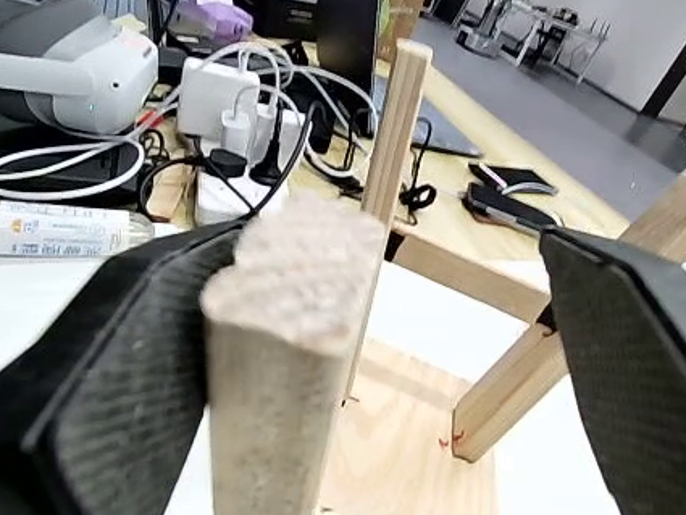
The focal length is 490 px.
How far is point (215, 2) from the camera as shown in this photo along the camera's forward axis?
2.840 feet

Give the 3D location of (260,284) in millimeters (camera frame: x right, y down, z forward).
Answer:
(-12, 4, 74)

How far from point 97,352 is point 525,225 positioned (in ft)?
2.274

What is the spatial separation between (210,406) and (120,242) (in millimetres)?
353

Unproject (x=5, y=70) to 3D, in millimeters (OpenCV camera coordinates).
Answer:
(-263, -148, 407)

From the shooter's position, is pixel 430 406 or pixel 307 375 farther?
pixel 430 406

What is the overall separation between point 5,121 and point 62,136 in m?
0.050

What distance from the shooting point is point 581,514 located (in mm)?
345

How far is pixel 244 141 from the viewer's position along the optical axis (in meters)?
0.505

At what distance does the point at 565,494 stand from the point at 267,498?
0.341m

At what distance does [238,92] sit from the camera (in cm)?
50.5

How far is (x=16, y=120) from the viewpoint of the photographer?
0.466 metres

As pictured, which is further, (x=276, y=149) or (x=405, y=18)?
(x=405, y=18)

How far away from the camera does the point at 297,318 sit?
0.228 feet

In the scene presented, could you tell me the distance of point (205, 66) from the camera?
1.664 ft

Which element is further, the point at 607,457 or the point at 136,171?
the point at 136,171

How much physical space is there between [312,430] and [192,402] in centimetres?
1.9

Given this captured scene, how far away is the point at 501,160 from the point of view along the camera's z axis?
931mm

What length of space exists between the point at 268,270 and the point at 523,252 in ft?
2.060

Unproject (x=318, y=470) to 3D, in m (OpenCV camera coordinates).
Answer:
(-0.004, 0.037, 0.088)

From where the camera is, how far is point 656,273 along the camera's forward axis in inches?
2.46

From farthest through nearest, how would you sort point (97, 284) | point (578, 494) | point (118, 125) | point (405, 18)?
1. point (405, 18)
2. point (118, 125)
3. point (578, 494)
4. point (97, 284)

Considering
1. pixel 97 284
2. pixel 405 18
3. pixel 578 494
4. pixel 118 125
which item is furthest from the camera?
pixel 405 18
